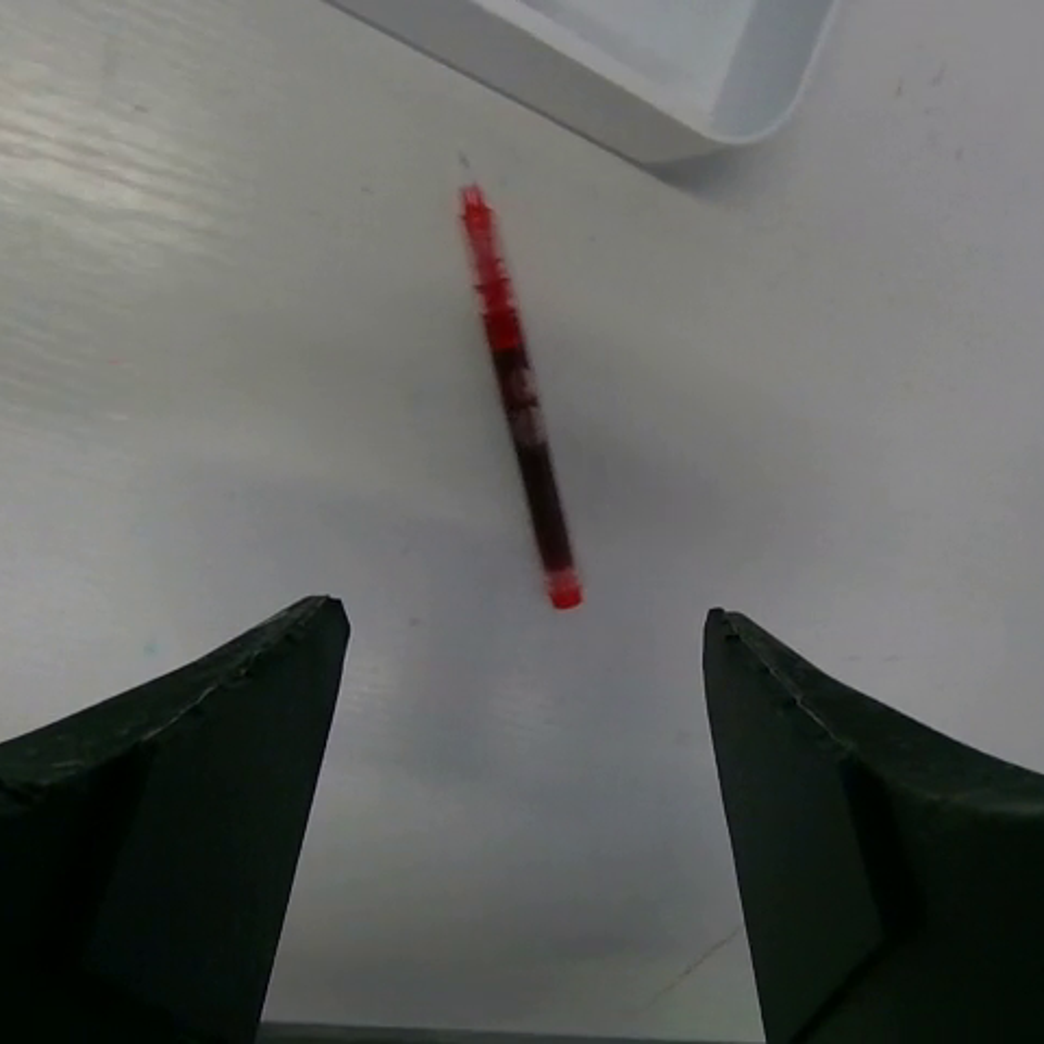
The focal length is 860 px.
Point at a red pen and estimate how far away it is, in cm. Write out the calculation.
Position in the image: (492, 277)
Endpoints: (468, 186), (570, 607)
Size in pixels = √((570 − 468)² + (607 − 186)²) = 433 px
Actual size ≈ 11.8 cm
Depth = focal length × actual size ÷ size in pixels = 860 × 11.8 ÷ 433 = 23.4 cm
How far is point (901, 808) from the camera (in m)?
0.065
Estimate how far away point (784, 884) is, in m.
0.096
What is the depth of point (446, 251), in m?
0.217
